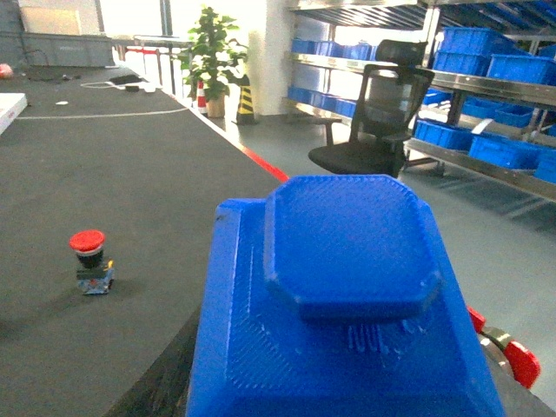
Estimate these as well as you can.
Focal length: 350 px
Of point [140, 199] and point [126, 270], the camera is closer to point [126, 270].
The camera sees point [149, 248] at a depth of 0.55 m.
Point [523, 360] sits 0.42 m from the camera.
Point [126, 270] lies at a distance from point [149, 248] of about 0.06 m.
